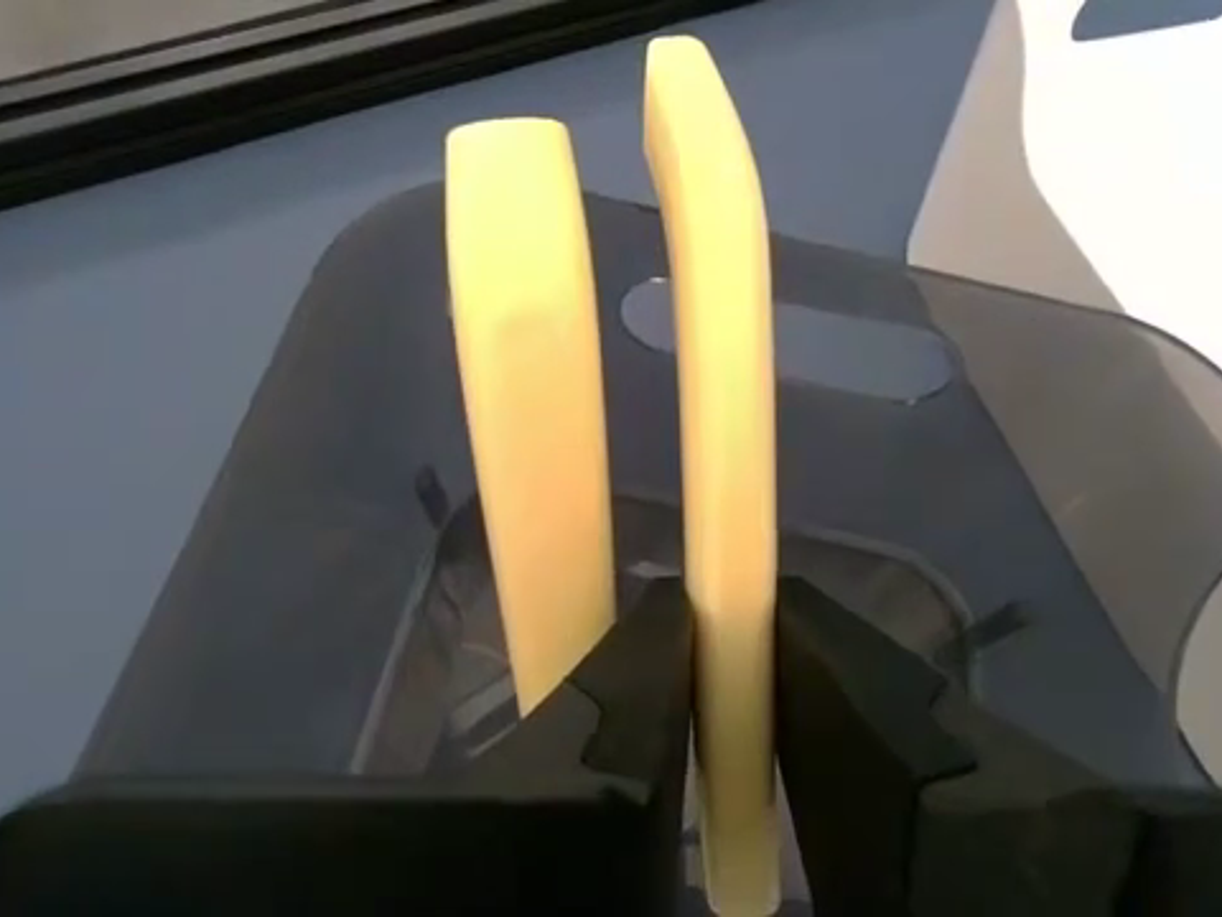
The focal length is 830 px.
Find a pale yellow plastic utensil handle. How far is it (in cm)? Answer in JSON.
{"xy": [518, 230], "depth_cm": 10.8}
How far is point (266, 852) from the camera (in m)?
0.036
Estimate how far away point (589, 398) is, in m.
0.111
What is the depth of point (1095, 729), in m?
0.177
